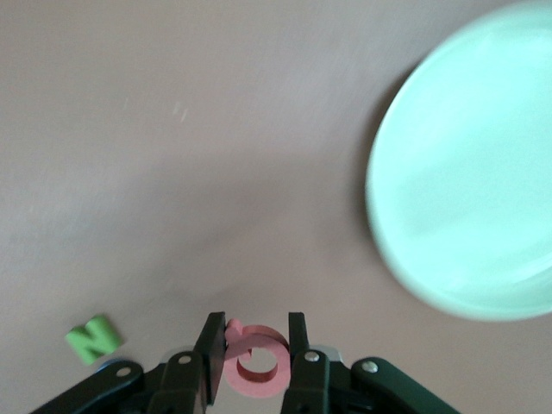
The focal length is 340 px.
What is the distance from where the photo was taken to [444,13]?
8.37 inches

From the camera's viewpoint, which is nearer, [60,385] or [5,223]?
[5,223]

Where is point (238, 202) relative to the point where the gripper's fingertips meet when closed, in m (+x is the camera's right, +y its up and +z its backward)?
(-0.018, 0.064, -0.076)

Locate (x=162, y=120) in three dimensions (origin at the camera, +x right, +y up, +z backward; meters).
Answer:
(-0.079, 0.061, -0.229)

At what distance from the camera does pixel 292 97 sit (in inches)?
8.85

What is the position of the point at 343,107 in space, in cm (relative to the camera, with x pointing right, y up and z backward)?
(4.4, 6.8, -22.6)

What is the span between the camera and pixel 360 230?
0.244 m

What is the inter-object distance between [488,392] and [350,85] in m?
0.270

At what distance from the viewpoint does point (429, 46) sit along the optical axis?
0.711 feet

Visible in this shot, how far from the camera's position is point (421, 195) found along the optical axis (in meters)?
0.232

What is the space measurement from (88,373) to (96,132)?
7.70 inches

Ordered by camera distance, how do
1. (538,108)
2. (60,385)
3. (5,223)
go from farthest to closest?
(60,385) → (5,223) → (538,108)

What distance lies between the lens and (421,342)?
10.36 inches

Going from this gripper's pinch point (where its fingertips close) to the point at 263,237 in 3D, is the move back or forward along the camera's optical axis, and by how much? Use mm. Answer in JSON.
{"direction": "forward", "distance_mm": 82}

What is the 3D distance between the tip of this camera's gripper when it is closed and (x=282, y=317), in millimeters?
100

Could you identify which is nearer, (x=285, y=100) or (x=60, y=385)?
(x=285, y=100)

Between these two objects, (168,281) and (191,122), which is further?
(168,281)

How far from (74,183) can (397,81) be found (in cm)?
23.6

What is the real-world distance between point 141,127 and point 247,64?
0.085 meters

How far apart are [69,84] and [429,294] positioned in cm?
28.7

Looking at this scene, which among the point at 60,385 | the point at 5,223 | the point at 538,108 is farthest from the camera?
the point at 60,385

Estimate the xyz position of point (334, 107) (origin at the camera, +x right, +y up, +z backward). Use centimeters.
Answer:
(3.8, 6.8, -22.6)

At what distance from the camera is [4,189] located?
24.0cm

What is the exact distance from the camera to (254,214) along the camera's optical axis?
9.52 inches

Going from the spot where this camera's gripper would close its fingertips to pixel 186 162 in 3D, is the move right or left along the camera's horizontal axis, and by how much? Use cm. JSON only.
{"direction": "left", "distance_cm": 5.3}

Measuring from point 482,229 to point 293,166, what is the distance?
143 mm

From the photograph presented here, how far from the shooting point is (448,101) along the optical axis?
8.61 inches
